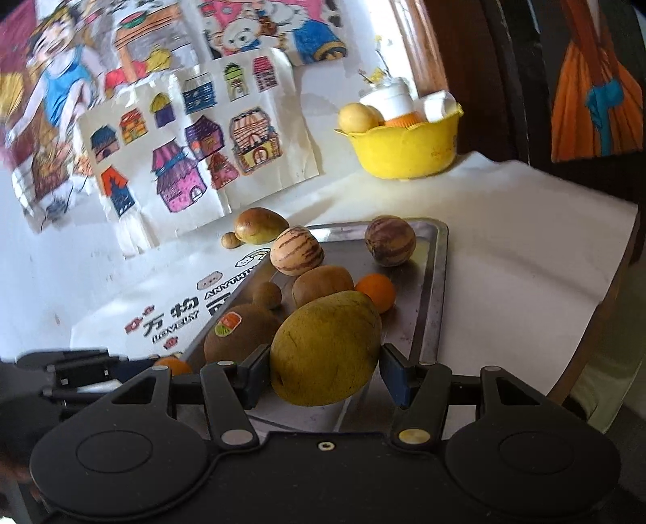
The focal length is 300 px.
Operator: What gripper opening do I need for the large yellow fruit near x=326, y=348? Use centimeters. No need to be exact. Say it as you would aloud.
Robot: five centimetres
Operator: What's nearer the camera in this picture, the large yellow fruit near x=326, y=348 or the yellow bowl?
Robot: the large yellow fruit
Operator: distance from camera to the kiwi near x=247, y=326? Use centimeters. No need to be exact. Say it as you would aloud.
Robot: twenty centimetres
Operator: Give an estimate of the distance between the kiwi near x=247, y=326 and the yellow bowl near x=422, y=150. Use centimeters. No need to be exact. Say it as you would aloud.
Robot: thirty-five centimetres
